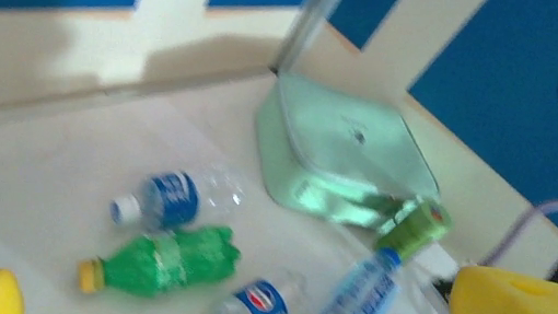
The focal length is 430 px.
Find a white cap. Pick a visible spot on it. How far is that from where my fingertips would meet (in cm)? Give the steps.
Where the fingertips would meet: at (235, 290), depth ≈ 9.4 cm
White cap: at (126, 212), depth ≈ 45.3 cm
Forward = object depth − fingertip depth = 45.3 − 9.4 = 35.9 cm
Right of the fingertips ≈ -10.9 cm
Down from the fingertips ≈ 5.2 cm
Distance = √(forward² + right² + down²) = √(35.9² + (-10.9)² + 5.2²) = 37.9 cm
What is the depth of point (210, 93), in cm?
73.9
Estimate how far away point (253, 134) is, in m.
0.71
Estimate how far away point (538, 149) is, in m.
0.64
